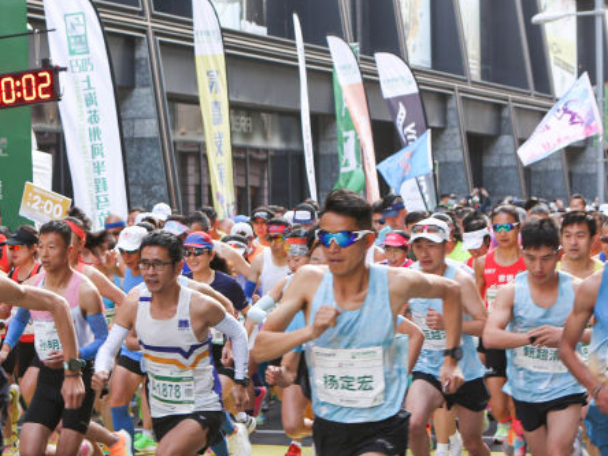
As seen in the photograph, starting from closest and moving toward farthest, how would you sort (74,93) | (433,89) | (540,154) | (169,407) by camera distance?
(169,407) → (74,93) → (540,154) → (433,89)

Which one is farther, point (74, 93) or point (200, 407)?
point (74, 93)

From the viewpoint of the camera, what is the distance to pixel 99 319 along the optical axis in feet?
29.7

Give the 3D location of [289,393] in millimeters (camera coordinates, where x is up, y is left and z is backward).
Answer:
(-780, 68, -6459)

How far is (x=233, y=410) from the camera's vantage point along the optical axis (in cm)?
1085

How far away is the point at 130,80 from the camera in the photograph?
2779cm

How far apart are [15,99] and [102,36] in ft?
8.16

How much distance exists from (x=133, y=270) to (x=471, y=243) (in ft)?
9.12

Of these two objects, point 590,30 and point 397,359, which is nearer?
point 397,359

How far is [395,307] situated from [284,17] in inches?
1171

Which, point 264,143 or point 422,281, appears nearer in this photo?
point 422,281

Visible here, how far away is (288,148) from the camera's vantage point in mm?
34426

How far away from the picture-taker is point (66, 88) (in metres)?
17.7

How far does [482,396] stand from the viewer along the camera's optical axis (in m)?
9.08

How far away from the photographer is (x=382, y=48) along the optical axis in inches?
1543

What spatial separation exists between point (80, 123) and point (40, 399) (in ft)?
31.9

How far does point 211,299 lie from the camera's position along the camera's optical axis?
7.77 metres

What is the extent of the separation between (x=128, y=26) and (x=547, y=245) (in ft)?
67.0

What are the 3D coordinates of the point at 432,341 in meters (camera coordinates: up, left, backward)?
(-0.73, -0.81, -8.83)

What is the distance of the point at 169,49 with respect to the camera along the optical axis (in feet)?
95.0

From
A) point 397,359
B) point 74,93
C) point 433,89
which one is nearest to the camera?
point 397,359

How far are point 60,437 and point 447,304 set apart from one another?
2.95m

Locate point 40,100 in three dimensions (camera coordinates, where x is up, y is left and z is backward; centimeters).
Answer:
(151, 311, -1612)
